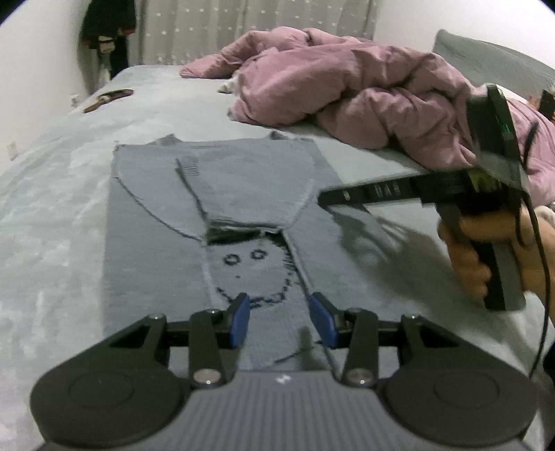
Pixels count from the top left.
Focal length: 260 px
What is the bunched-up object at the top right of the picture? A pink duvet or blanket
How far away from the viewer does the surface at (434, 369) sit? Measure in centimeters. Number only. 5.5
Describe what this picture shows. A blue-grey garment with a sleeve folded over it lies on a pale patterned sheet, with bunched pink bedding behind it and black gripper parts in the foreground and at the right.
Which one is closer up, the surface at (288, 165) or the surface at (146, 393)? surface at (146, 393)
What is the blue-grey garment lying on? The blue-grey garment is lying on a pale patterned sheet.
Checking: how far is the surface at (75, 253) from my camera right now? Measure in centimeters. Number only. 18.4
checking depth order, the grey knitted sweater at (242, 180) or the crumpled pink duvet at (364, 90) nearer the camera? grey knitted sweater
